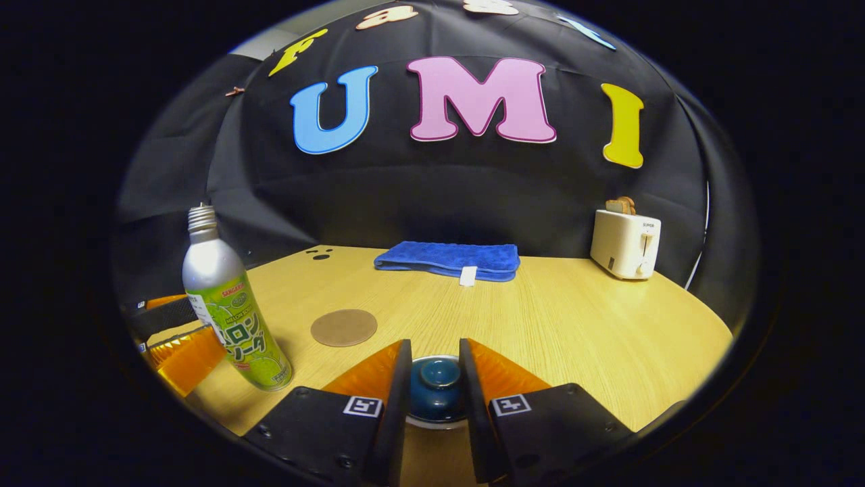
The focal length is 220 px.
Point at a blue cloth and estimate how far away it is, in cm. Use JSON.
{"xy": [442, 259], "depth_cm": 56.1}
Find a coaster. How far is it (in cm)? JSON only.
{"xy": [340, 329], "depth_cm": 26.8}
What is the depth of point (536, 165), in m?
0.484
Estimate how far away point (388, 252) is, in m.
0.617
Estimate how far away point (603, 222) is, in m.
0.467
